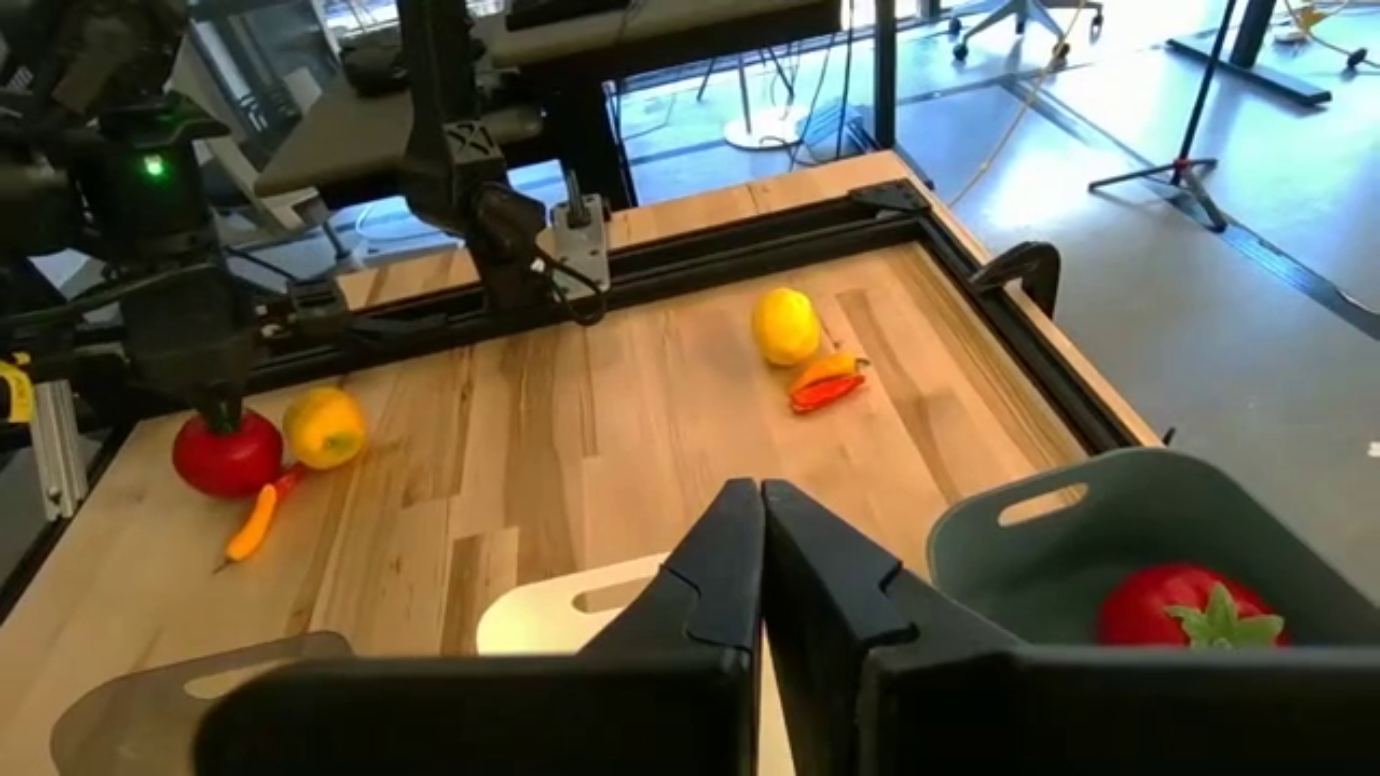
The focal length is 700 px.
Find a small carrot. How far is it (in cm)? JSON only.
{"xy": [274, 492], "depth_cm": 50.9}
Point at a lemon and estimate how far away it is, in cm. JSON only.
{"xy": [783, 313], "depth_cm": 51.8}
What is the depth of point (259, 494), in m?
0.517
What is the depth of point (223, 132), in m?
0.411
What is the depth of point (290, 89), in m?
1.732
